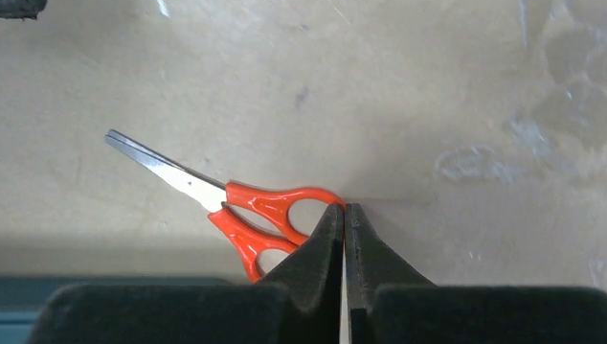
The camera sees the point at (x=415, y=87) at a depth of 134 mm.
Looking at the point at (x=432, y=3) and the point at (x=248, y=236), what sits nearer the lens is the point at (x=432, y=3).
The orange scissors @ (x=252, y=212) and the point at (x=412, y=194) are 59 mm apart.
By my estimate, the orange scissors @ (x=252, y=212) are 157 mm from the camera.
Along the camera's viewing axis, the point at (x=412, y=194) is 147 mm out.
